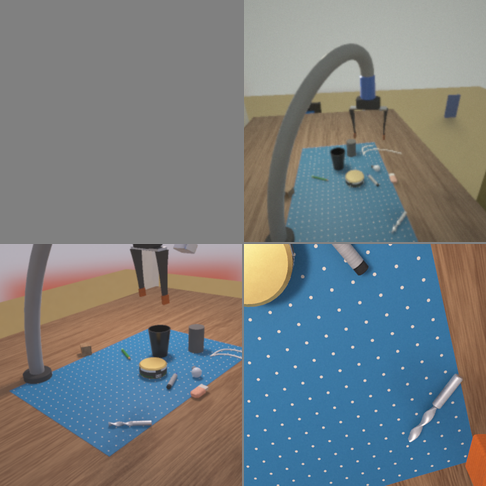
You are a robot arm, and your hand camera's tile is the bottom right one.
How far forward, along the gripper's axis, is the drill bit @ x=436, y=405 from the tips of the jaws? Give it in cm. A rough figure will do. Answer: About 23 cm along the axis.
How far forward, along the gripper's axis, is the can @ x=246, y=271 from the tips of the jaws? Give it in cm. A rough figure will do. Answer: About 22 cm along the axis.
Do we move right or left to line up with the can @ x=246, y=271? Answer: Should be left.
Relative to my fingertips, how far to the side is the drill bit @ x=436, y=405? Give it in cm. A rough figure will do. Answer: Should be 13 cm right.
